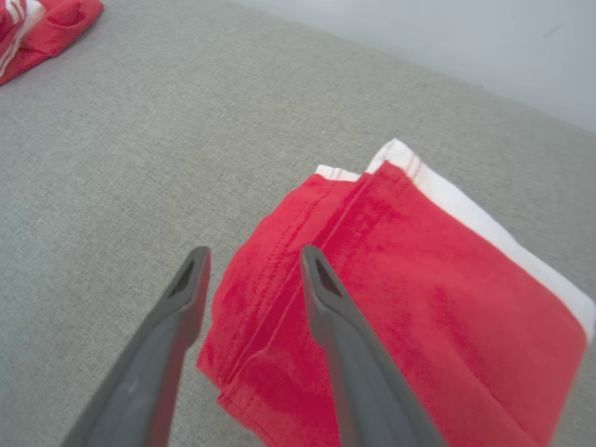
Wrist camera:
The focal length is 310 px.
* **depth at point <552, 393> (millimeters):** 140
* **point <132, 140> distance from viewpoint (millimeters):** 219
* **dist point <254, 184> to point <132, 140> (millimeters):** 104
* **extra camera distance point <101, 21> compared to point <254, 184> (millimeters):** 91
